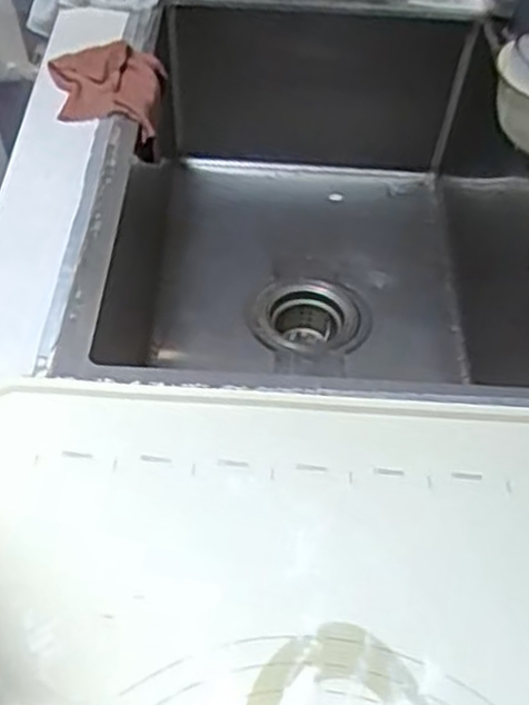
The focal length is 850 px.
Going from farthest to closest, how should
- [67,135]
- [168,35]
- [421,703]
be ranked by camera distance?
[168,35], [67,135], [421,703]

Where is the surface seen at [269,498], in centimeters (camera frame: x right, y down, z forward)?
(0.3, 9.2, 52.3)

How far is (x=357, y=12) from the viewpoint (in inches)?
39.31

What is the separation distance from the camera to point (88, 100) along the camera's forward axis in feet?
2.676

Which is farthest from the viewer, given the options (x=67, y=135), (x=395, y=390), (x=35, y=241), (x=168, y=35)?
(x=168, y=35)

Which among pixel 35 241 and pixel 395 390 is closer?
pixel 395 390

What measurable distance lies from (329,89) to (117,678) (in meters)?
0.865

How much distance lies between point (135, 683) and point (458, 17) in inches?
31.96

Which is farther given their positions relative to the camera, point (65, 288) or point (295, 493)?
point (65, 288)

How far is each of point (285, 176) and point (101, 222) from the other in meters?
0.425

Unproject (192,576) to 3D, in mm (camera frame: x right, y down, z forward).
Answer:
(-42, 130, 479)

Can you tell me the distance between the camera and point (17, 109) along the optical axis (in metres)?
0.999

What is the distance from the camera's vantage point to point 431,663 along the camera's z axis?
1.474 feet

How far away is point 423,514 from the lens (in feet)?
1.718

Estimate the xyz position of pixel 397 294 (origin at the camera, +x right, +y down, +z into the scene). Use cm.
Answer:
(14.6, -6.2, 95.4)

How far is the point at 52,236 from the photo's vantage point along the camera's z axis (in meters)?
0.697

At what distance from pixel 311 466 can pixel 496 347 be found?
455 mm

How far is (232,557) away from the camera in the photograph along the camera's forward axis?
491mm

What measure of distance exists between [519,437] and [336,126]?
2.295 feet

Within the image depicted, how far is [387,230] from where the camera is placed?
3.353 feet

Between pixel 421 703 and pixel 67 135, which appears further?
pixel 67 135

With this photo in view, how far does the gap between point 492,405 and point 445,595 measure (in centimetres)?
15.0

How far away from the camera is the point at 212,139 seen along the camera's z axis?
4.122 ft
